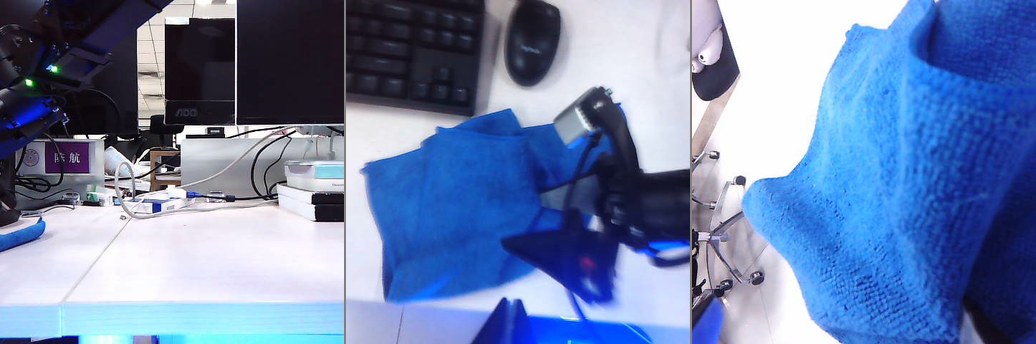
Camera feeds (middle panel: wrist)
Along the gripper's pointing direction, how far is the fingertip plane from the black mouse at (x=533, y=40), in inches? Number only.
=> 12.9
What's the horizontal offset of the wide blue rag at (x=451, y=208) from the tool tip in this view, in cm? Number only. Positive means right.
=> -8.4
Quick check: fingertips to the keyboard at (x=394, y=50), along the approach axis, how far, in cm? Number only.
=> 28.6
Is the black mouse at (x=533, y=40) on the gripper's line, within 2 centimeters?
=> No
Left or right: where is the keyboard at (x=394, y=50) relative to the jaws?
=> left
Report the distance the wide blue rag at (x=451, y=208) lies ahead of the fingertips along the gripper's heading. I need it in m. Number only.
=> 0.202
